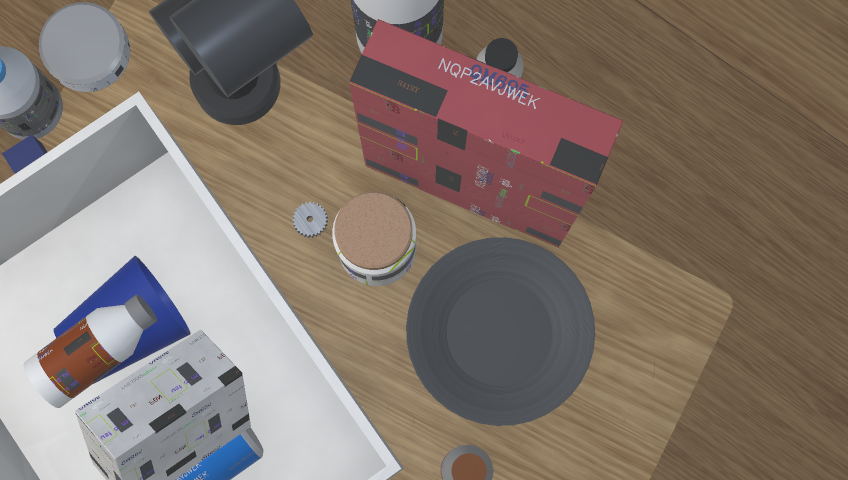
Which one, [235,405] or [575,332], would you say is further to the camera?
[575,332]

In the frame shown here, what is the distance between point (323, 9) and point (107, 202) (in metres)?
0.29

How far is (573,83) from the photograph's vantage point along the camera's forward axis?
53.02 inches

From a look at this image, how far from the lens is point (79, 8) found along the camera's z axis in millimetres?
1323

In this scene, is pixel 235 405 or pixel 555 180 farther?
pixel 235 405

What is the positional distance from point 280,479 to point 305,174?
300mm

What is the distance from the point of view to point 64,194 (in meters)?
1.25

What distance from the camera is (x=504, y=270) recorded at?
1.31 metres

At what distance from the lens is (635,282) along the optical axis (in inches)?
51.68

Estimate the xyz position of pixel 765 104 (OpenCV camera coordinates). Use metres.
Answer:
(0.344, -0.137, 1.343)

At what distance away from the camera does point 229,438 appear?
1.19 meters

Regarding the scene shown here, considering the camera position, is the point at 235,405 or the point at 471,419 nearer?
the point at 235,405

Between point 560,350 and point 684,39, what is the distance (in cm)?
34.3

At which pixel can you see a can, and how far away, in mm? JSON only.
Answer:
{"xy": [84, 47], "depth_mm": 1317}

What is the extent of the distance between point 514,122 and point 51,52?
530 mm

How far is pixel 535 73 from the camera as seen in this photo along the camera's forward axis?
1349 mm

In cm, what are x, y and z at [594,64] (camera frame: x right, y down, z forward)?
(17.3, -17.8, 135.0)

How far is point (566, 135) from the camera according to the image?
103.1cm

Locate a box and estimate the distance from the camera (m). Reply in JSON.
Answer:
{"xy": [477, 134], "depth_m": 1.031}
